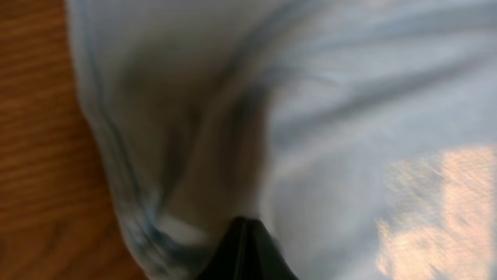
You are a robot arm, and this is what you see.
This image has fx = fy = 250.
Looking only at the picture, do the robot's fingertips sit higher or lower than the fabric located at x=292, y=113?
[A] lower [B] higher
[A] lower
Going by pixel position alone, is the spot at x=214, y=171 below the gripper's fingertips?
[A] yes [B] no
[B] no
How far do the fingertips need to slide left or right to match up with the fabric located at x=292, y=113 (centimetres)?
Right 1.8 centimetres.
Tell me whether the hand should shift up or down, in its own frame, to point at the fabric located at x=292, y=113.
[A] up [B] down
[A] up
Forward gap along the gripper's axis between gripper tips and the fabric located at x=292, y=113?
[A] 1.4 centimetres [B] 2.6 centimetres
[B] 2.6 centimetres
